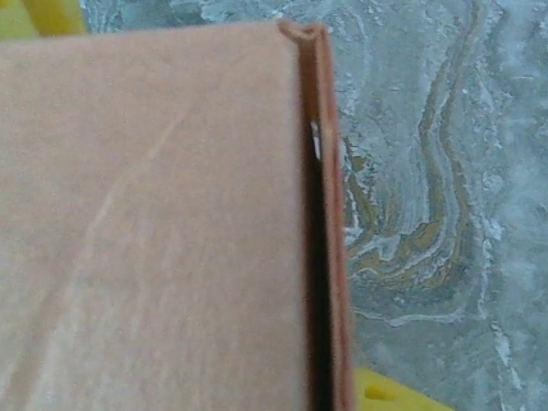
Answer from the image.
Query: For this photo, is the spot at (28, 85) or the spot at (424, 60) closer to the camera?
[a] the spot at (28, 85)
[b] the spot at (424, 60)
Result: [a] the spot at (28, 85)
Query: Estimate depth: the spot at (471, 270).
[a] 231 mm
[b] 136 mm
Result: [b] 136 mm
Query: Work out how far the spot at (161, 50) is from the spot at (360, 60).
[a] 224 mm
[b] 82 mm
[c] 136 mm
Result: [c] 136 mm
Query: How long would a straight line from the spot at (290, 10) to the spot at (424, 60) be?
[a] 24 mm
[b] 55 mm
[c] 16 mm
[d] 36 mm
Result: [b] 55 mm
